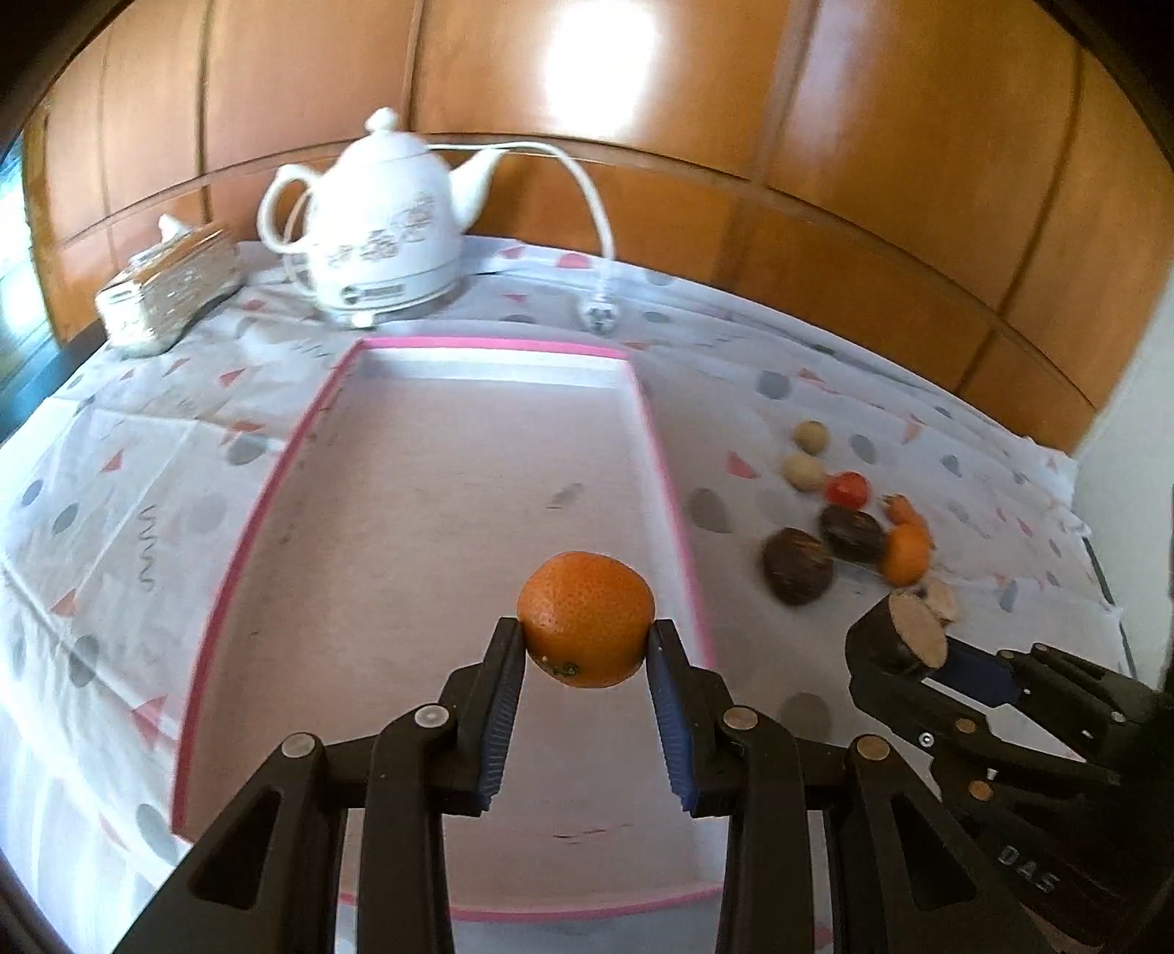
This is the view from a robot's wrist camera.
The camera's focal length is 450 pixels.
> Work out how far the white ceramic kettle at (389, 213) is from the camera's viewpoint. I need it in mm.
275 mm
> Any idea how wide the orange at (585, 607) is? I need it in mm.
37 mm
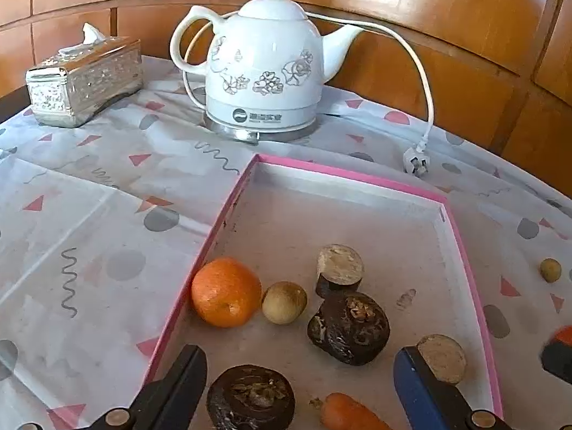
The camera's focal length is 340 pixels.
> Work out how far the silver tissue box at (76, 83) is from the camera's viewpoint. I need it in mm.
334 mm
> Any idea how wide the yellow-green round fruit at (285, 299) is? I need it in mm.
24 mm
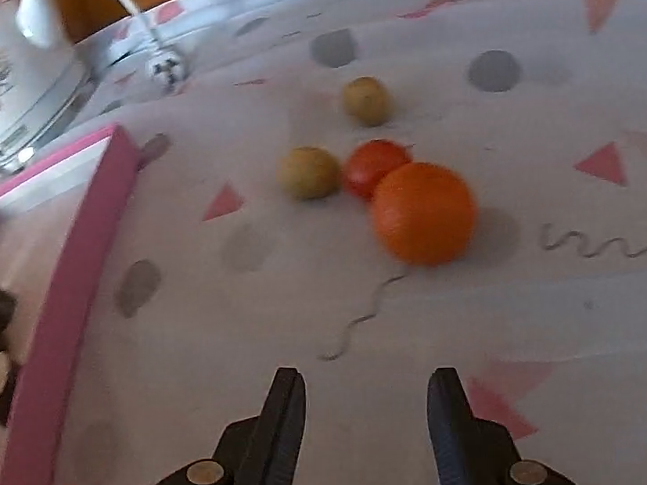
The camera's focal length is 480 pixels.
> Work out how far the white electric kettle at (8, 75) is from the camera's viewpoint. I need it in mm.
336 mm
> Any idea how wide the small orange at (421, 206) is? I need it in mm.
38 mm
